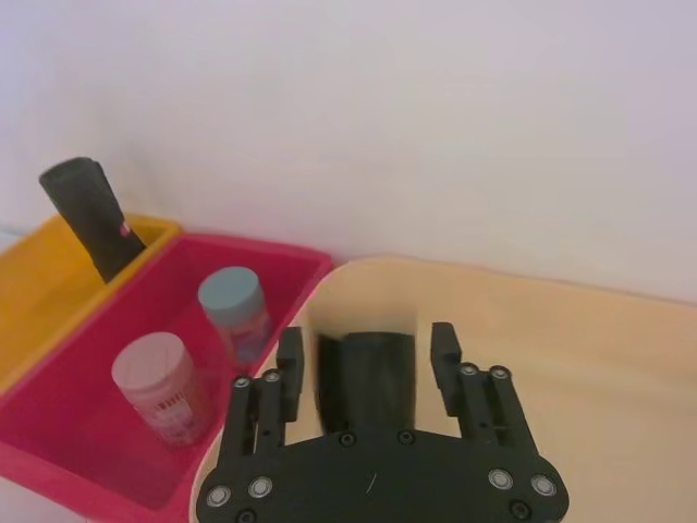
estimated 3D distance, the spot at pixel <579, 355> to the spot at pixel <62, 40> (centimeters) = 52.2
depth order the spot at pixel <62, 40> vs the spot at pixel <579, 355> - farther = spot at pixel <62, 40>
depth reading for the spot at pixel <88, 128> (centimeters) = 45.1
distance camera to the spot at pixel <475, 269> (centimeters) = 33.6
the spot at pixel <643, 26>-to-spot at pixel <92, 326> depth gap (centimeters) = 14.7
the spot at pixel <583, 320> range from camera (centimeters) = 32.0
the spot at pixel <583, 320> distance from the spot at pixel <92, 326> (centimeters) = 39.3
